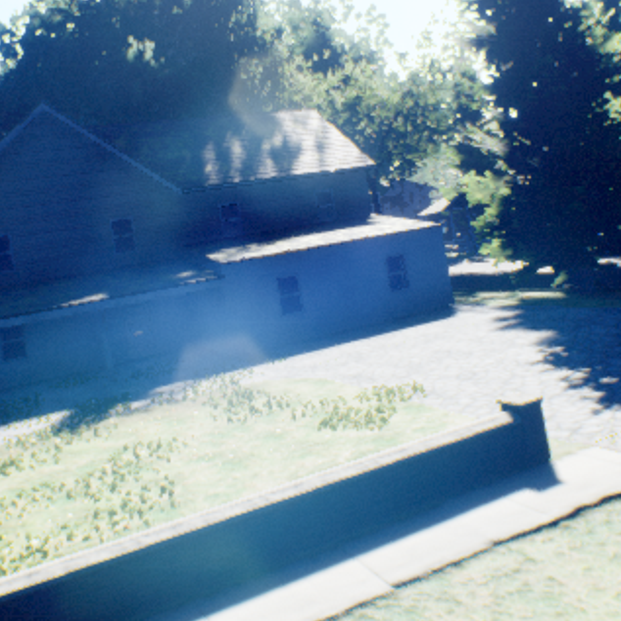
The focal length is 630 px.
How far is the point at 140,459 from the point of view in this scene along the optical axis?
12678 mm

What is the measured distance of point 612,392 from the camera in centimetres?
1251

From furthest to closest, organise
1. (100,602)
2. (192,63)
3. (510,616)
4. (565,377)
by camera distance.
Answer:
(192,63)
(565,377)
(100,602)
(510,616)

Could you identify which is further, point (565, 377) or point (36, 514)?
point (565, 377)

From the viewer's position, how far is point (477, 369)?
1584 cm

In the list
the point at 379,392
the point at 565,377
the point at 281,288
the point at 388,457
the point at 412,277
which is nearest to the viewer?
the point at 388,457

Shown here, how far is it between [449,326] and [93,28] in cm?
3284

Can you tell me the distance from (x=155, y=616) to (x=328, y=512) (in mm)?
2276

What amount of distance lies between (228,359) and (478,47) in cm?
1532

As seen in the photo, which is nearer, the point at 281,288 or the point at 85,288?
the point at 85,288

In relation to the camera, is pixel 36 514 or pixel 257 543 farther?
pixel 36 514

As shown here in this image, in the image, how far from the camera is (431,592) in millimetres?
6764

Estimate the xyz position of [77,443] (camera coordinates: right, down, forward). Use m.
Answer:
(-5.42, 2.99, 14.59)

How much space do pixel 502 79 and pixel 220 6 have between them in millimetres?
23949

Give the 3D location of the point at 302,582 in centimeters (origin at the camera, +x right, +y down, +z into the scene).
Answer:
(-13, 286, 726)

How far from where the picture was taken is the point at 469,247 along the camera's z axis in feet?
214

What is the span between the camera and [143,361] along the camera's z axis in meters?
25.6

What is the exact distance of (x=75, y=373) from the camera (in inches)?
1000

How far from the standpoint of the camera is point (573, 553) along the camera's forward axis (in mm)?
7129

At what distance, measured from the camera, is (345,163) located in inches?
1226

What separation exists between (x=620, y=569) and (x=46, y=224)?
77.2 feet

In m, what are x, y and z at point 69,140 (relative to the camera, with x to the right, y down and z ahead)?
(-10.24, -7.25, 25.01)

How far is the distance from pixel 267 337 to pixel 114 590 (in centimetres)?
1715
